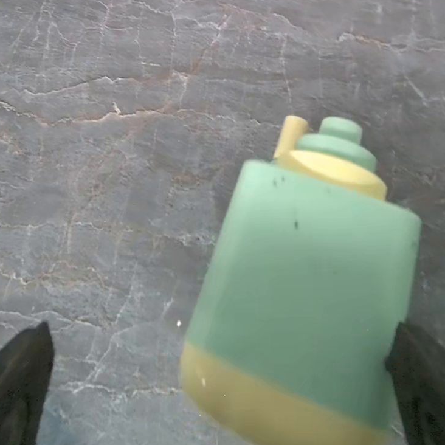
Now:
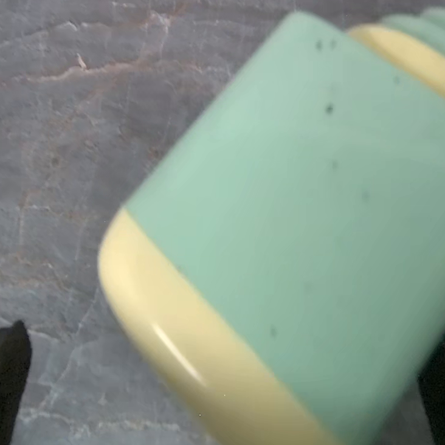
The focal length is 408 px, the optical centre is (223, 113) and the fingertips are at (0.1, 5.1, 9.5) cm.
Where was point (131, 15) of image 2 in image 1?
[156, 73]
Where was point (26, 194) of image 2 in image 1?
[72, 213]
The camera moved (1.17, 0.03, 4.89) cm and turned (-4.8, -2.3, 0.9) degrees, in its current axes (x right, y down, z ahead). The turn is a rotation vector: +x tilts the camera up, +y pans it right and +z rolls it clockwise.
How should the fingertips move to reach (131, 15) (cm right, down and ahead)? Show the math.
Match in image 1: (156, 73)
Lens distortion: small
Without the rotation = (156, 73) rotated by (4.8, 2.3, -0.9) degrees = (171, 39)
Disparity in x = 171 − 131 = 40 px
Pixels from centre = 171 − 223 = -52 px
Depth = (focal length × move right − pixels from centre × move ahead) ÷ disparity = (408 × 1.17 − (-52) × 4.89) ÷ 40 = (477.36 − (-254.28)) ÷ 40 = 731.64 ÷ 40 = 18.3 cm
Right of the camera ≈ -4.1 cm
Down from the camera ≈ -4.1 cm
Offset = (right, down, depth) − fingertips = (-4.1, -4.1, 18.3) − (0.1, 5.1, 9.5) = (-4.2, -9.2, 8.8) cm
Between the fingers? no
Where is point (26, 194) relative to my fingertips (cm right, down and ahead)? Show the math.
Match in image 1: (72, 213)
Lens distortion: small
Without the rotation = (72, 213) rotated by (4.8, 2.3, -0.9) degrees = (94, 178)
Disparity in x = 94 − 26 = 68 px
Pixels from centre = 94 − 223 = -129 px
Depth = (focal length × move right − pixels from centre × move ahead) ÷ disparity = (408 × 1.17 − (-129) × 4.89) ÷ 68 = (477.36 − (-630.81)) ÷ 68 = 1108.17 ÷ 68 = 16.3 cm
Right of the camera ≈ -7.9 cm
Down from the camera ≈ 3.0 cm
Offset = (right, down, depth) − fingertips = (-7.9, 3.0, 16.3) − (0.1, 5.1, 9.5) = (-8.0, -2.1, 6.8) cm
Between the fingers? no
